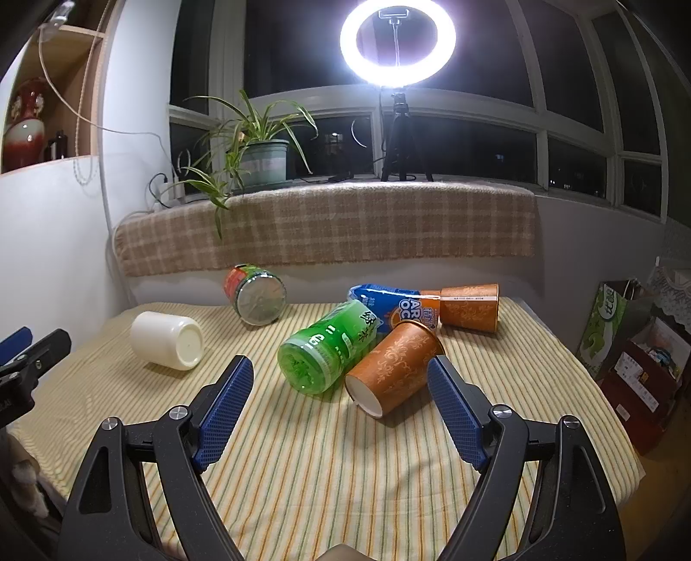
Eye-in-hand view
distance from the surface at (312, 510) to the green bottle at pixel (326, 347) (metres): 0.15
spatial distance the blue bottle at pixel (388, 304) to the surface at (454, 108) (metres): 1.14
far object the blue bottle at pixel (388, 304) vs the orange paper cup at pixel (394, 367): blue bottle
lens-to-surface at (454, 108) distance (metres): 0.94
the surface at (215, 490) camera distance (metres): 0.15
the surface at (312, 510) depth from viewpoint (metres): 0.14
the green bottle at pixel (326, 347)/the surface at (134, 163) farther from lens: surface at (134, 163)
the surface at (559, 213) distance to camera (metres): 0.39
